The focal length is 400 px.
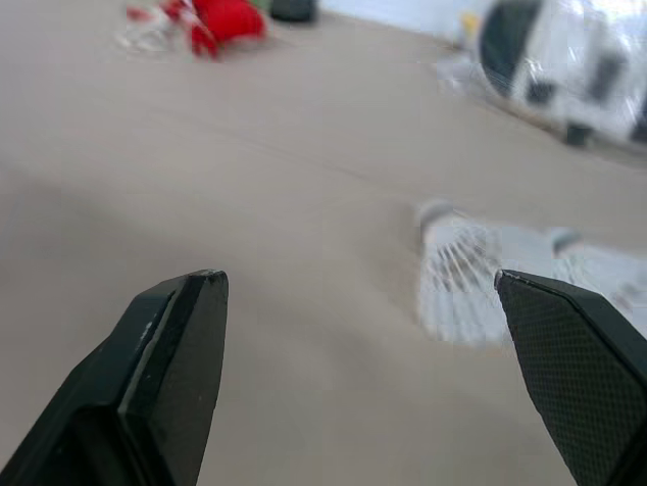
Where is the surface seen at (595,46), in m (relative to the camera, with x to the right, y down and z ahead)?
(0.226, -0.163, 0.328)

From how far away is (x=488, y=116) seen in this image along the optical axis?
38.9cm

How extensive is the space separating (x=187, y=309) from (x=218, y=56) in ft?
1.43

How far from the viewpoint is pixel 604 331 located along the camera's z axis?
0.216ft

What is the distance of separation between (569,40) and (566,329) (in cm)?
36.9

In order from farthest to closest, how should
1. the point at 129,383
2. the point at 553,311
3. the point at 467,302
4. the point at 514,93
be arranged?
the point at 514,93
the point at 467,302
the point at 553,311
the point at 129,383

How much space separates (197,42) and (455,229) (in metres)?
0.35

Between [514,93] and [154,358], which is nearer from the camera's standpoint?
[154,358]

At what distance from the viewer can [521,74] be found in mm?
377

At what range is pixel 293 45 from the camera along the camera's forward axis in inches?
19.20

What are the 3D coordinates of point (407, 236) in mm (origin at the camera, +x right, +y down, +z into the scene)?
(50, -4, 237)

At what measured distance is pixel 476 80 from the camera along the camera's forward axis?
0.45 m

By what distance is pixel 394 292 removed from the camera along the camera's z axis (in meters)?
0.20

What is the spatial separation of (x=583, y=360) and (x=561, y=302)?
0.01 metres

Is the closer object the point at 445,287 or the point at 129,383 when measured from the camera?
the point at 129,383

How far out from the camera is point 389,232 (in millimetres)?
238

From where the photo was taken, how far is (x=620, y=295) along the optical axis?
8.38 inches

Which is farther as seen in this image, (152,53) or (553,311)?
(152,53)

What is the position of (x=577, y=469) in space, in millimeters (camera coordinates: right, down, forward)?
(45, 40, 70)

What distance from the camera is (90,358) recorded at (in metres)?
0.06

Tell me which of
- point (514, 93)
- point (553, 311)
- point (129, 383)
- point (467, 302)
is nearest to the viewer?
point (129, 383)

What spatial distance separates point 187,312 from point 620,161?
1.300 feet

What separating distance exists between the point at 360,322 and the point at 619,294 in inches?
5.75
